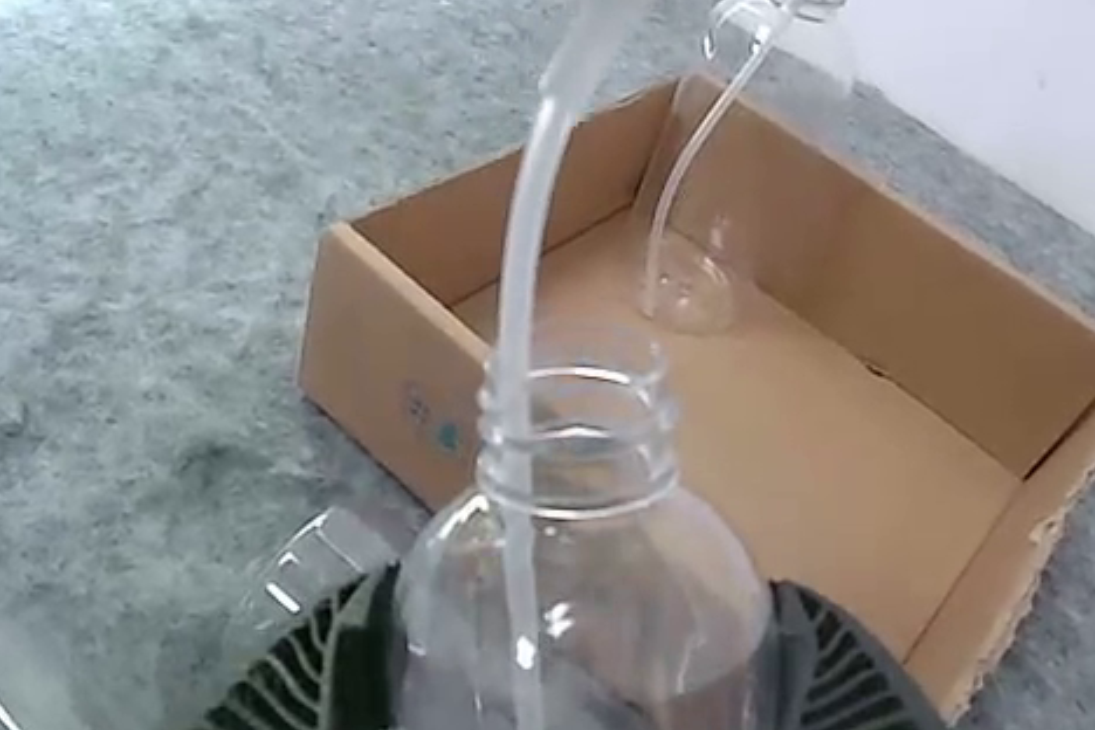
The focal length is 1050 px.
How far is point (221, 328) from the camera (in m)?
0.254
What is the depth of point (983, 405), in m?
0.284
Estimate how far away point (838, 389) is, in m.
0.293
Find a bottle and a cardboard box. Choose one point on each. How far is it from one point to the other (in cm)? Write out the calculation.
Bottle: pixel (656, 658), depth ≈ 10.8 cm
Cardboard box: pixel (904, 412), depth ≈ 29.4 cm
Offset in the image plane ≈ 8.9 cm
Depth offset = 29.4 - 10.8 = 18.6 cm
Distance = √(offset in the image plane² + depth offset²) = √(8.9² + 18.6²) = 20.6 cm
